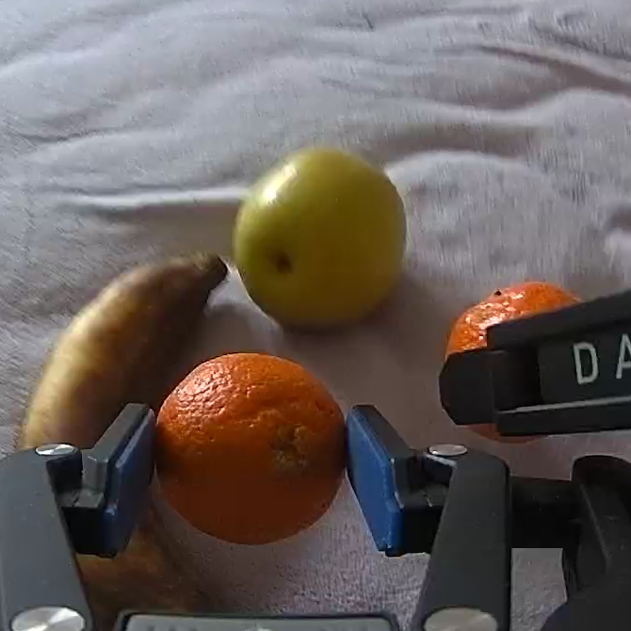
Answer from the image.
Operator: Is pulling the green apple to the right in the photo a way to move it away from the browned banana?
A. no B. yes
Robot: B
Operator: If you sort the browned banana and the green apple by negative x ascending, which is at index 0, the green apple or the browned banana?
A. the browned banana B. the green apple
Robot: B
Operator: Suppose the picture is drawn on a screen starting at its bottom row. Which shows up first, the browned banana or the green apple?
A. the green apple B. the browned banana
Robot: B
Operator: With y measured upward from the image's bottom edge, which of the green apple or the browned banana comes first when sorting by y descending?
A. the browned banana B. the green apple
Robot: B
